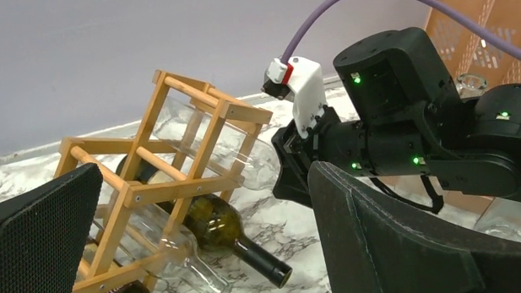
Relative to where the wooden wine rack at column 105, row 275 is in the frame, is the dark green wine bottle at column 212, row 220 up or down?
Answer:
up
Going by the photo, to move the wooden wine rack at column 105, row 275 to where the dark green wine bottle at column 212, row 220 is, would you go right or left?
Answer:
right
